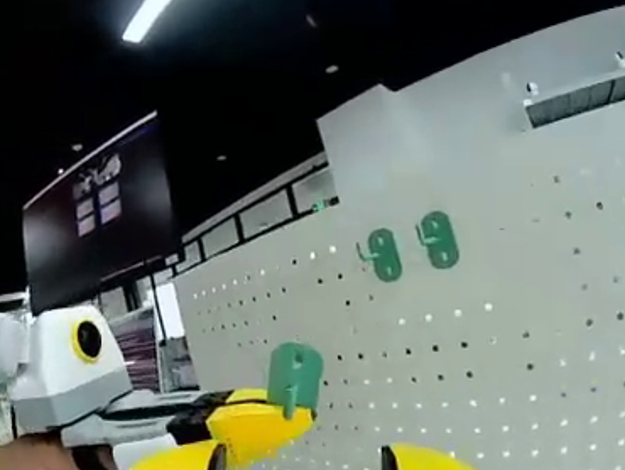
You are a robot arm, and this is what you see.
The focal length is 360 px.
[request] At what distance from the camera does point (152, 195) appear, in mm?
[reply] 692 mm
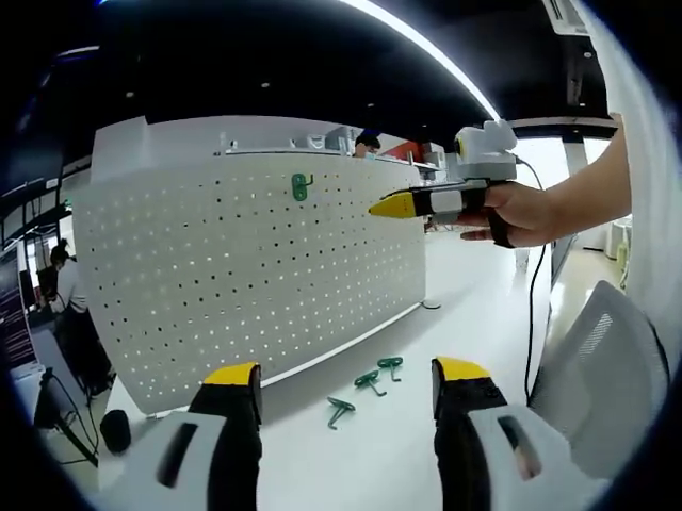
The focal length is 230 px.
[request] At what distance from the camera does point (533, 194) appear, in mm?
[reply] 173 mm
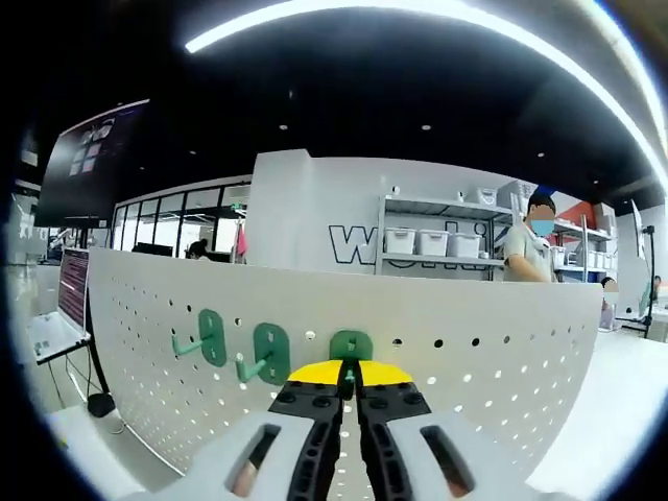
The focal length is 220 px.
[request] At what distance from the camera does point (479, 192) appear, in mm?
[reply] 2126 mm
